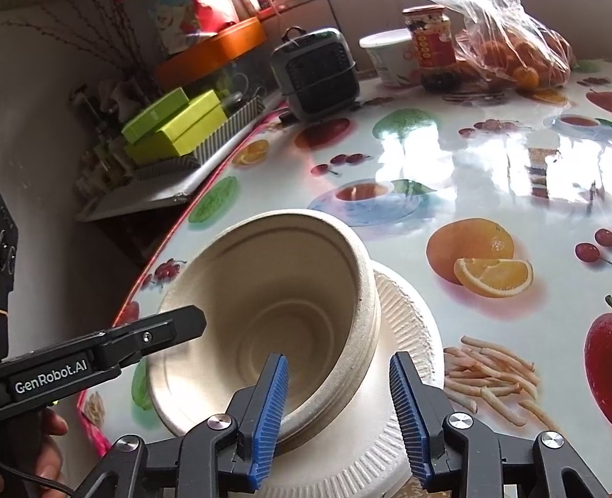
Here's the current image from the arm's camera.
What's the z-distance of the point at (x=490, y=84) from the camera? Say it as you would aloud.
three hundred fifty-nine millimetres
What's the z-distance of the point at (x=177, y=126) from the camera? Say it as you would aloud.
five hundred forty-eight millimetres
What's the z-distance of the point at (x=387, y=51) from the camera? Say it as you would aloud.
four hundred twelve millimetres
